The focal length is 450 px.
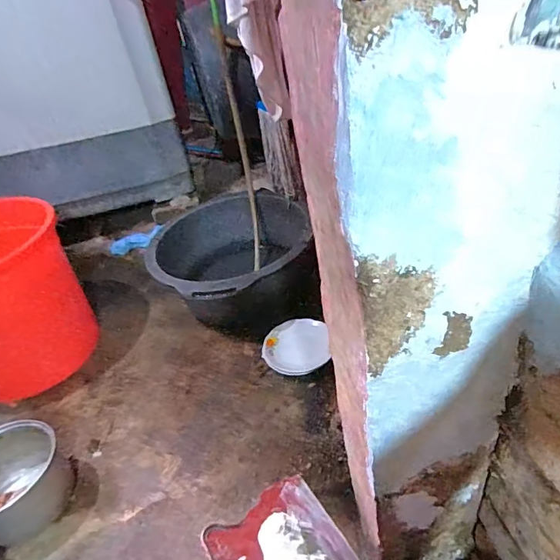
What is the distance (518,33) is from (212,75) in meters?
1.94

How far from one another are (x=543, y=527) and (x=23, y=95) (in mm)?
2053

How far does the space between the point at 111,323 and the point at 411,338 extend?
1.35 metres

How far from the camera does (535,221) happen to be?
1.146ft

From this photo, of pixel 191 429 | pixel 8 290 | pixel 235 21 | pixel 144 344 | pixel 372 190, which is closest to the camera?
pixel 372 190

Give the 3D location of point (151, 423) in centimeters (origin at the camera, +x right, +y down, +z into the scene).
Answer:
(-32.6, 37.3, 118.1)

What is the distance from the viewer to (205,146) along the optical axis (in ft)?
6.93

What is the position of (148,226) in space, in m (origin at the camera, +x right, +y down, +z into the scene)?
(-0.581, -0.237, 2.121)

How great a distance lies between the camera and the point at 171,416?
1.20 m

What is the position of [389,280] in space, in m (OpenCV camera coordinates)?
(0.088, 0.001, 0.348)

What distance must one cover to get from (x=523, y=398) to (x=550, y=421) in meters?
0.04

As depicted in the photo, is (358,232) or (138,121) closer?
(358,232)

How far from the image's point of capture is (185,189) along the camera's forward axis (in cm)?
211.2

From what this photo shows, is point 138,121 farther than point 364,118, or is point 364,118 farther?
point 138,121

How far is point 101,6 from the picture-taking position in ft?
5.56

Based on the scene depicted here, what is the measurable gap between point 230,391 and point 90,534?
0.44 meters

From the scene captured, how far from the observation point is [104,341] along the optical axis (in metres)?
1.49

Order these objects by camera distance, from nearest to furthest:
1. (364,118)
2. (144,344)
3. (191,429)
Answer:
(364,118), (191,429), (144,344)

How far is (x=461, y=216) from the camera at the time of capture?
332mm

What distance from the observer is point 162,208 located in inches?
82.62

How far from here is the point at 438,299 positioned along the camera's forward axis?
1.230 feet

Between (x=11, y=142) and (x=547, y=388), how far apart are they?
2.03m
